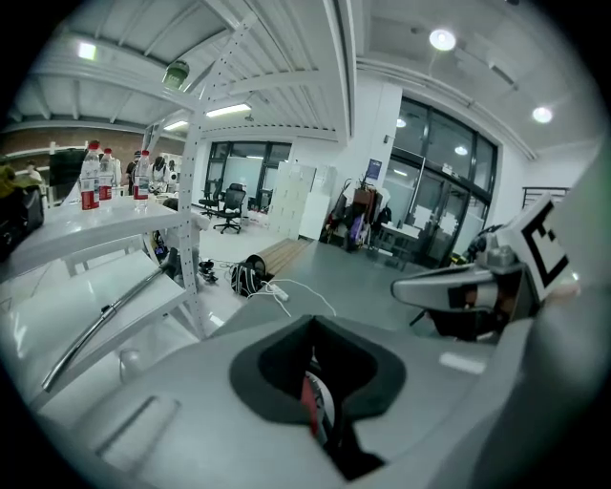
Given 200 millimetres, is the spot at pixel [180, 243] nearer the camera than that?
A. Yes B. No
B
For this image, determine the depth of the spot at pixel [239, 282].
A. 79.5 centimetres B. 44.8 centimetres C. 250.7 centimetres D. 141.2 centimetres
D
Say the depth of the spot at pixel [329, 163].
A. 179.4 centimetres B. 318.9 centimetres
B
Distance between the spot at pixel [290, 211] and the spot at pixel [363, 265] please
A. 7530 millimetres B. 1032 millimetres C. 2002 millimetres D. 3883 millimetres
C
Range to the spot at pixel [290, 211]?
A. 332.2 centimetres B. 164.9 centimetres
A
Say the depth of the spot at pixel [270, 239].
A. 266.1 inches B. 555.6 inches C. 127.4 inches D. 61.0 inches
C
